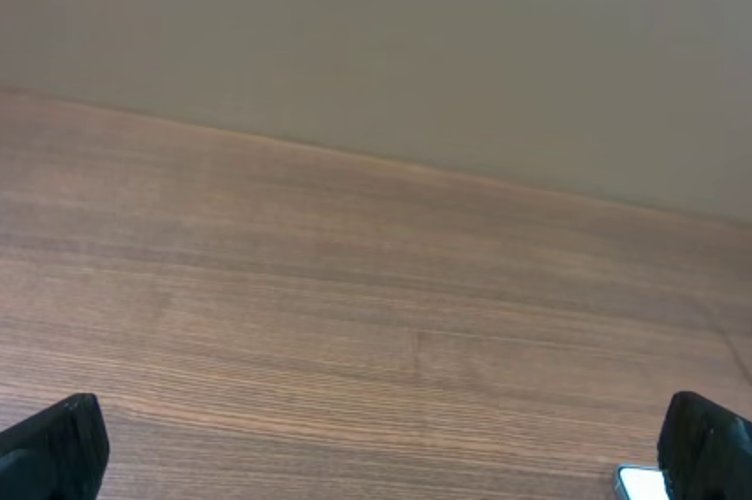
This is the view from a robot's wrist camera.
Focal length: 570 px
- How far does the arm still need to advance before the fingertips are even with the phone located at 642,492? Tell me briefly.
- 0.136 m along the approach axis.
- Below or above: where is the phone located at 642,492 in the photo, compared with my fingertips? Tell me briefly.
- The phone located at 642,492 appears below the fingertips in the photo.
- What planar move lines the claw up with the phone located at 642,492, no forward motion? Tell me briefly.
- 0.136 m right and 0.189 m down should do it.
